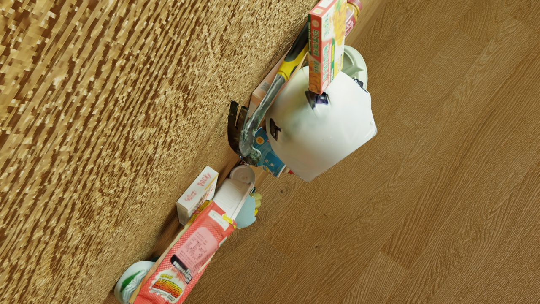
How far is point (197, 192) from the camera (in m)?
0.711
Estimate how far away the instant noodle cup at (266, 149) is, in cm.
97.7
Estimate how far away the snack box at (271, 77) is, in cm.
69.9
